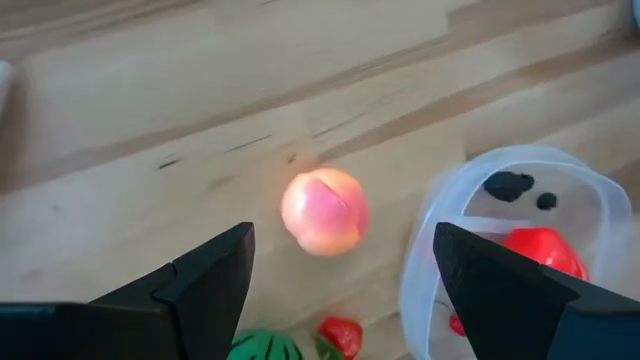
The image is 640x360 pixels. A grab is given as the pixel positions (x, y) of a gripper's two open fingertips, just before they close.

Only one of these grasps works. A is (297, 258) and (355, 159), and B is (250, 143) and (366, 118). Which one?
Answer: A

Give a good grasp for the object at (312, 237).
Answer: [[279, 245], [358, 163]]

